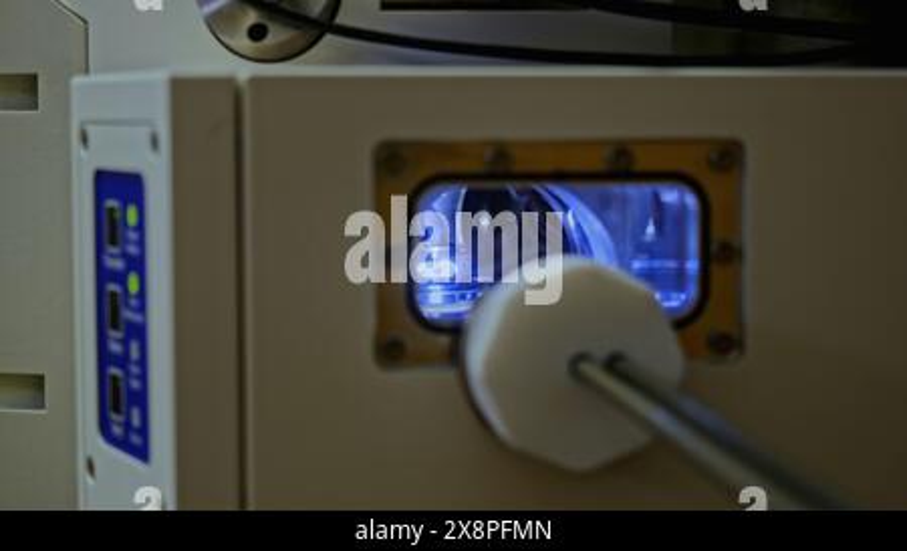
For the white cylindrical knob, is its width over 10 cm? No.
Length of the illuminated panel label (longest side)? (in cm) About 10.7 cm.
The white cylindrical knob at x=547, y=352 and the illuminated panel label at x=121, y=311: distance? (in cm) About 17.0 cm.
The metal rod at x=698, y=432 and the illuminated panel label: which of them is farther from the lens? The illuminated panel label.
